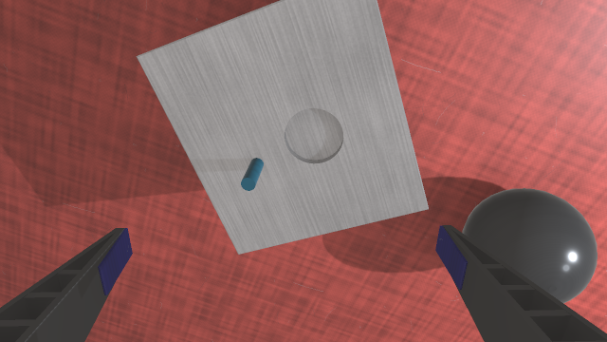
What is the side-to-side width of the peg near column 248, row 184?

Around 0.6 centimeters

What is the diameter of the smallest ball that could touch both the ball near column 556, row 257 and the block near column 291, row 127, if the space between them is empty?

Around 4.9 centimeters

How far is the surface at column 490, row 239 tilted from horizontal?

Around 64°

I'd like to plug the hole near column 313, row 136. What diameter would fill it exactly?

Around 2.4 centimeters

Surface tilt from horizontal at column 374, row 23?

Around 0°

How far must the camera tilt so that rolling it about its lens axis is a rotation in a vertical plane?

Around 63°

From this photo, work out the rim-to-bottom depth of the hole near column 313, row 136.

Around 0.4 centimeters

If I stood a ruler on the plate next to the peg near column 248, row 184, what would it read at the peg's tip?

Around 1.8 centimeters

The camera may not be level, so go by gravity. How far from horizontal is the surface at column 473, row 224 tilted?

Around 87°

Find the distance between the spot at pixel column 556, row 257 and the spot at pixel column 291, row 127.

Around 14.3 centimeters

